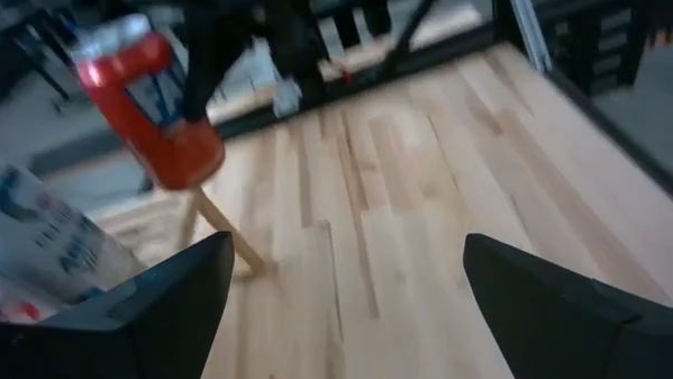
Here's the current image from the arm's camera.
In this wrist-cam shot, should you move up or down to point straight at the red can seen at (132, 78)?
up
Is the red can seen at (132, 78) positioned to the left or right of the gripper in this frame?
left
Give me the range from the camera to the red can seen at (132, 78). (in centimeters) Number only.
23.8
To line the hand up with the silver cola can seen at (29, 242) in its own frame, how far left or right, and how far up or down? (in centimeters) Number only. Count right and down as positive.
(-18.6, 5.3)
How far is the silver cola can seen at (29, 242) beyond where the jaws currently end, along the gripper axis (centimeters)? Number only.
9.8
